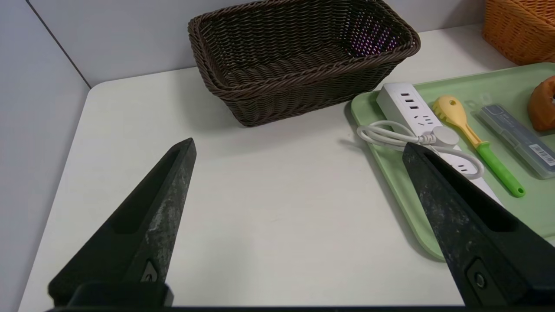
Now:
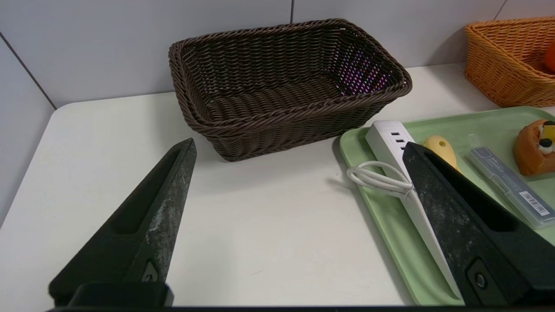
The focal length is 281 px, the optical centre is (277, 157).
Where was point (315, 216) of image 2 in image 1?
[327, 172]
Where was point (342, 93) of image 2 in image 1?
[352, 57]
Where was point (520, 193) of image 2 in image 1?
[530, 146]
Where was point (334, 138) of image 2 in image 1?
[346, 103]
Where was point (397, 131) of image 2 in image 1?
[407, 91]
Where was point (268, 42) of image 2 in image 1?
[280, 12]
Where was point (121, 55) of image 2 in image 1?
[145, 33]
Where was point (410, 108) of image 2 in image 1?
[423, 72]
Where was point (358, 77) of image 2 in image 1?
[369, 42]
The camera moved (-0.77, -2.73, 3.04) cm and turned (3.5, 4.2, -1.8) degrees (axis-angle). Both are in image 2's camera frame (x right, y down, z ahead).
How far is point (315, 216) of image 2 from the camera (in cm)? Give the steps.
In image 1: (327, 172)
Lens distortion: small
Without the rotation = (327, 172) rotated by (-3.5, -4.2, 1.8) degrees = (305, 190)
Parallax in y = 190 − 216 = -26 px
Pixels from centre = 190 − 157 = 33 px
Depth = (focal length × move down − pixels from centre × move ahead) ÷ parallax = (281 × (-2.73) − 33 × 3.04) ÷ (-26) = (-767.13 − 100.32) ÷ (-26) = -867.45 ÷ (-26) = 33.4 cm
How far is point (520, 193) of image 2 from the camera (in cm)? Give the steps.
In image 1: (530, 146)
Lens distortion: small
Without the rotation = (530, 146) rotated by (-3.5, -4.2, 1.8) degrees = (495, 170)
Parallax in x = 495 − 520 = -25 px
Pixels from centre = 495 − 277 = 218 px
Depth = (focal length × move right − pixels from centre × move ahead) ÷ parallax = (281 × (-0.77) − 218 × 3.04) ÷ (-25) = (-216.37 − 662.72) ÷ (-25) = -879.09 ÷ (-25) = 35.2 cm
